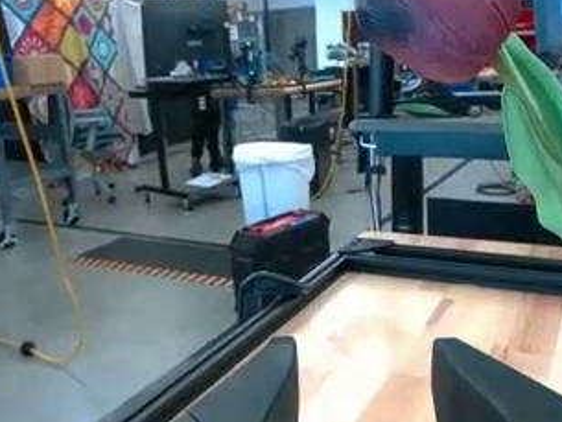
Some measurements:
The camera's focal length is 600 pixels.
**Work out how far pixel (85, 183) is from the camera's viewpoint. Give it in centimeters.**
519.2 cm

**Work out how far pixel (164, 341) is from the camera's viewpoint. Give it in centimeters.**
246.8 cm

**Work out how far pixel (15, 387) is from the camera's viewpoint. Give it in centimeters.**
218.5 cm

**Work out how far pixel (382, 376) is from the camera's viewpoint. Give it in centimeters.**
51.7 cm

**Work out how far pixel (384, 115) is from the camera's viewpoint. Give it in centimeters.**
116.4 cm

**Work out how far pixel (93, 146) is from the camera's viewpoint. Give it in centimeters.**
517.5 cm

